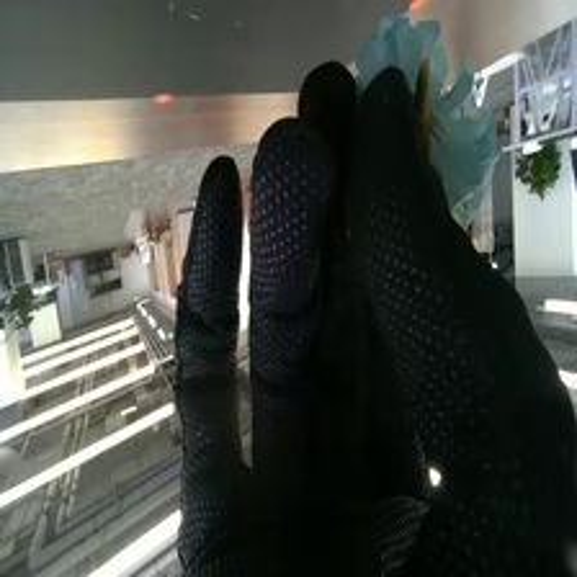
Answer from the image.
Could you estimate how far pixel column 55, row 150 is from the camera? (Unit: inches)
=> About 10.1 in
